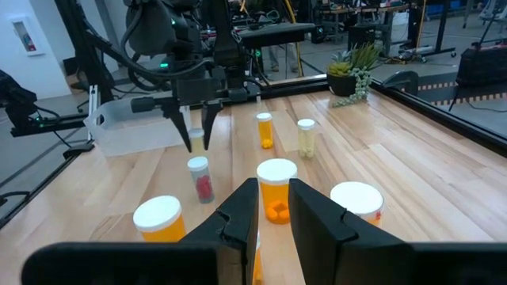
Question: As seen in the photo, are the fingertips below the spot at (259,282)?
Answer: no

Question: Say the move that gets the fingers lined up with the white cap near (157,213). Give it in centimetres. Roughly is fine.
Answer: left by 10 centimeters and down by 9 centimeters

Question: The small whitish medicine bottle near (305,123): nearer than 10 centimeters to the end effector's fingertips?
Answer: no

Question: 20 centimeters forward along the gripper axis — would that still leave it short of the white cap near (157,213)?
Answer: no

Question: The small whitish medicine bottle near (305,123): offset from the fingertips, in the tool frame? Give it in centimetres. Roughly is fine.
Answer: right by 8 centimeters, down by 6 centimeters and forward by 29 centimeters

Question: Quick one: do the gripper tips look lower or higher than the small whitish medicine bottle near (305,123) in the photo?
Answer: lower

